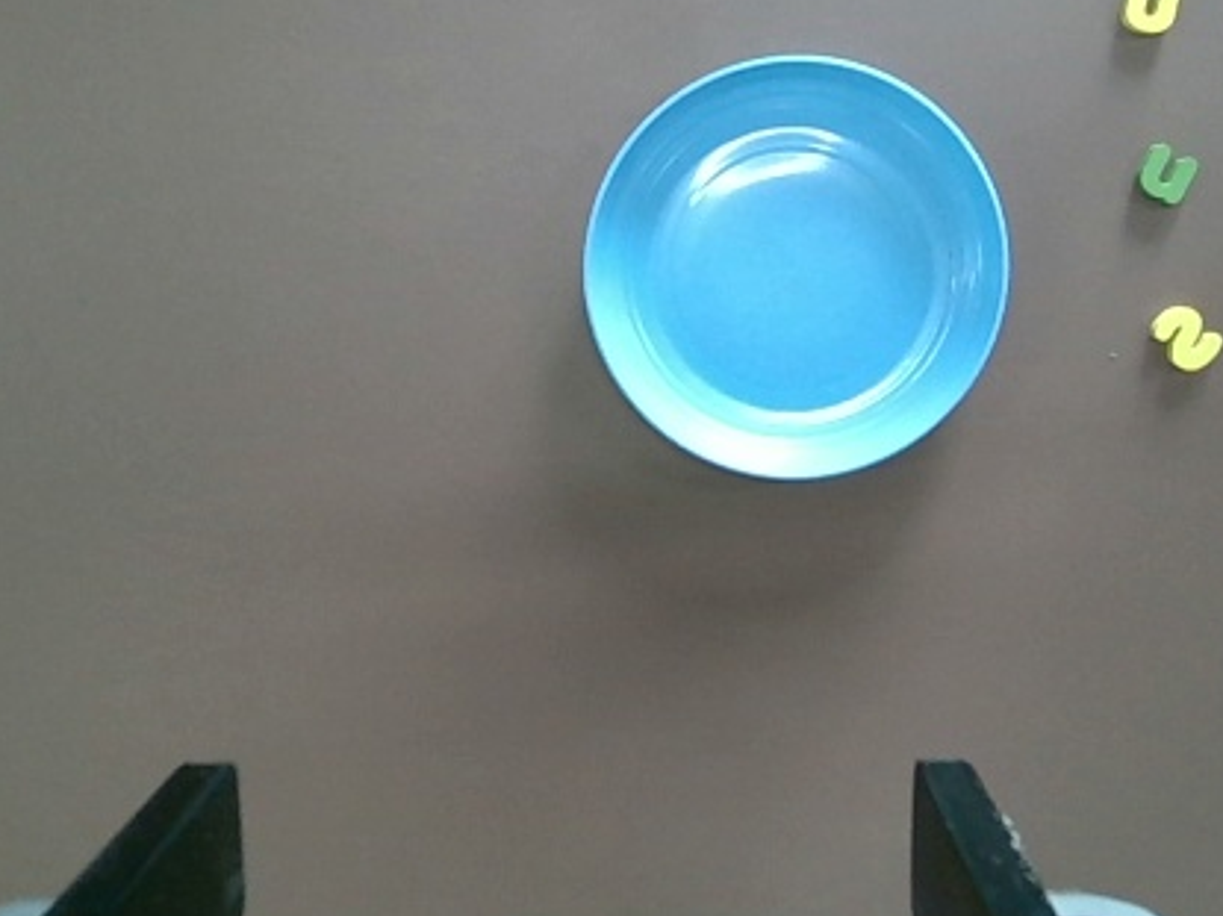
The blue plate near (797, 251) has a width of 19.5 centimeters.
